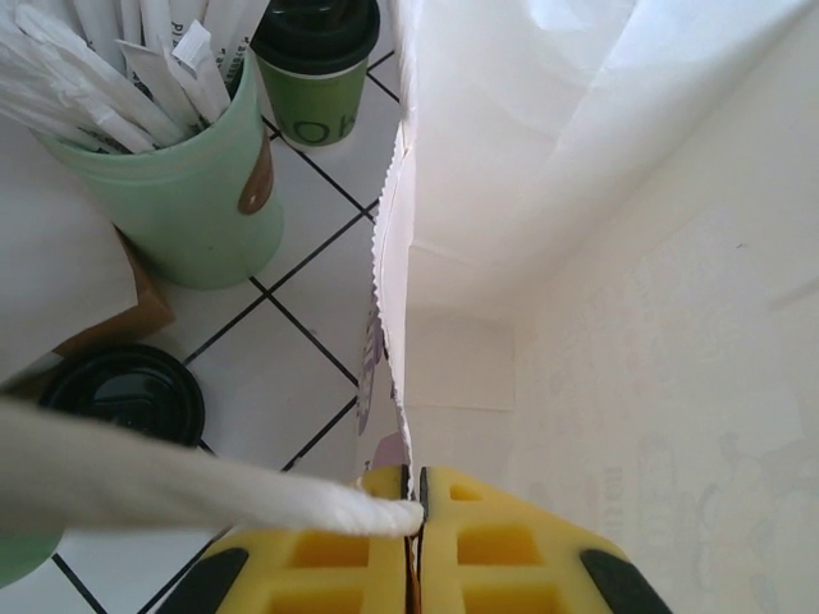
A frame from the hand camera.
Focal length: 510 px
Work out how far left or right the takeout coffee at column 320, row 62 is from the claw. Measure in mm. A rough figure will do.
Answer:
left by 56 mm
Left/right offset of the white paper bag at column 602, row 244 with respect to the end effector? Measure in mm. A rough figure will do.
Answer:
right by 99 mm
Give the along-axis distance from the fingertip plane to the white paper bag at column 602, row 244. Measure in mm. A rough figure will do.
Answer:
roughly 182 mm
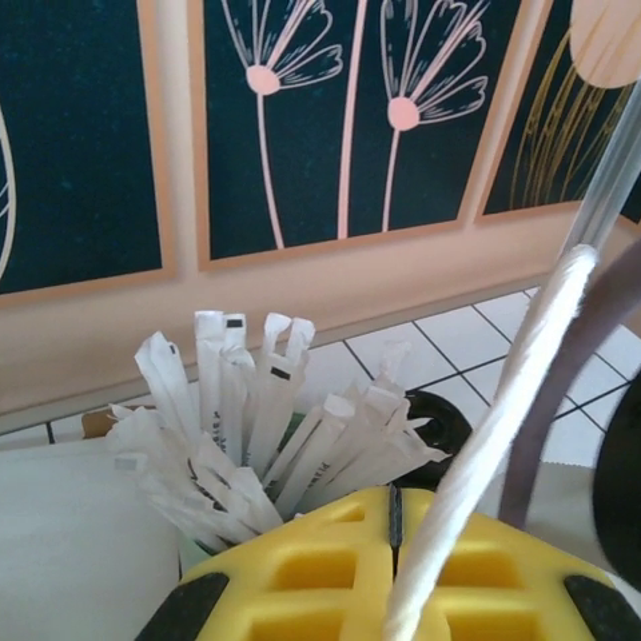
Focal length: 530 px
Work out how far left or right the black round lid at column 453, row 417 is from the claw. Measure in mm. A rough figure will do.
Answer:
right by 45 mm
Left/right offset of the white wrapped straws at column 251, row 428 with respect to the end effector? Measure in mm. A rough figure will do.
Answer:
left by 78 mm
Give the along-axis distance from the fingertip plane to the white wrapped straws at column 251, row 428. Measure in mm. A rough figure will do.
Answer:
roughly 165 mm
